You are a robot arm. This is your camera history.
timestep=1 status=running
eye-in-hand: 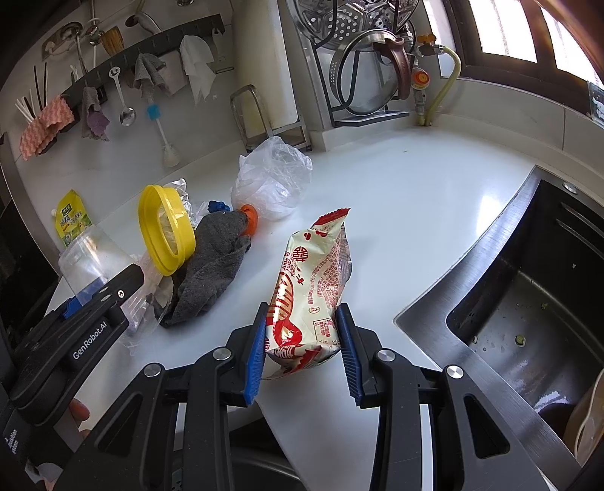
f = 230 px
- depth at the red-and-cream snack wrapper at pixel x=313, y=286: 5 inches
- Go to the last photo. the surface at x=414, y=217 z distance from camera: 8 inches
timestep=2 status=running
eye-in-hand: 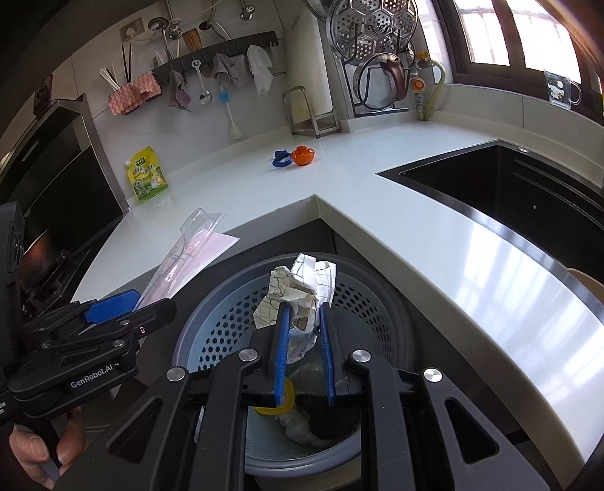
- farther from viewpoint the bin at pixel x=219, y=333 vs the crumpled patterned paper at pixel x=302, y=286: The bin
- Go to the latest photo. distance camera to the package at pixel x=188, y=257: 7 inches
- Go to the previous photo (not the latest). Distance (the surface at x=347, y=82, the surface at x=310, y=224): 11 inches
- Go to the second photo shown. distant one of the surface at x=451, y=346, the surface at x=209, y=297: The surface at x=209, y=297
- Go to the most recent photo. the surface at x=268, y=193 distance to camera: 13 inches
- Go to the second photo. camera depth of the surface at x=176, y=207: 17 inches
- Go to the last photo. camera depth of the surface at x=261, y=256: 13 inches
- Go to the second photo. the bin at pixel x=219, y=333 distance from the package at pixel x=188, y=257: 7 inches
